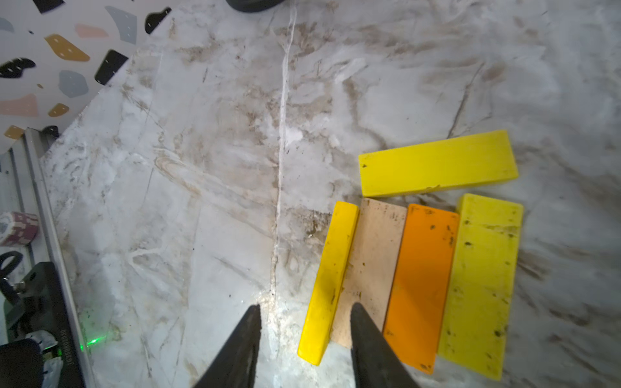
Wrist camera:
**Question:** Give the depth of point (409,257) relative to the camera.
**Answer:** I'd estimate 13.9 cm.

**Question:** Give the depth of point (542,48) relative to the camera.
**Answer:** I'd estimate 14.9 cm.

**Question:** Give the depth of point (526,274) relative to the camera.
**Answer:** I'd estimate 12.9 cm.

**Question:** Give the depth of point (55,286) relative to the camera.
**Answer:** I'd estimate 23.6 cm.

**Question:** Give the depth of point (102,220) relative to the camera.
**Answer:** I'd estimate 24.1 cm.

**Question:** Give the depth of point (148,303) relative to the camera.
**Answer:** I'd estimate 20.1 cm.

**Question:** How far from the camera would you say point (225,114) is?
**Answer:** Roughly 22.0 cm.

